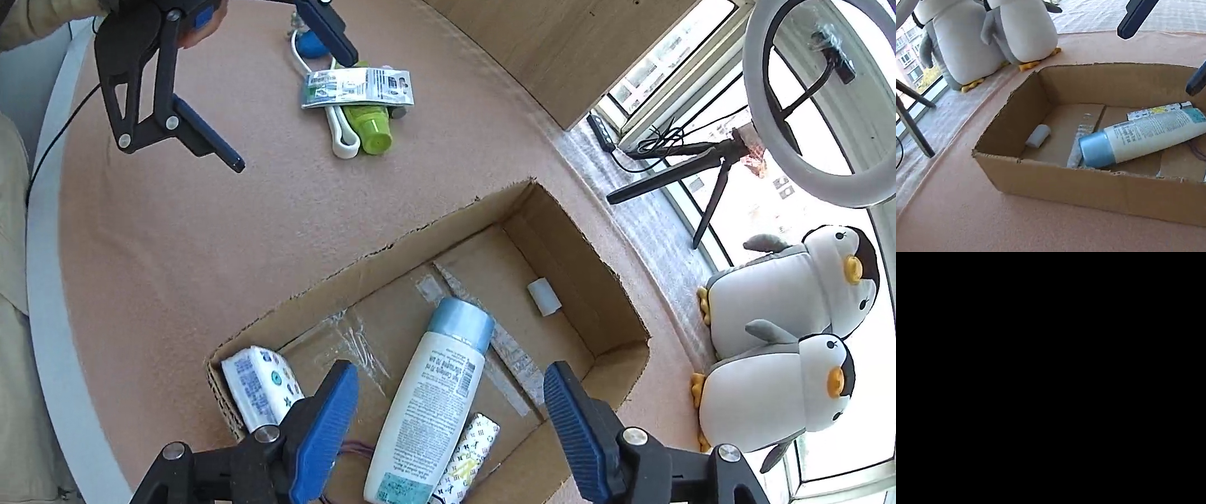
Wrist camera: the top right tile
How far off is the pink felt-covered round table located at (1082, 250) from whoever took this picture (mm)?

207 mm

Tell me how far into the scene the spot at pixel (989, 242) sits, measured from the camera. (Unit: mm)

242 mm

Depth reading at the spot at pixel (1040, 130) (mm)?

324 mm

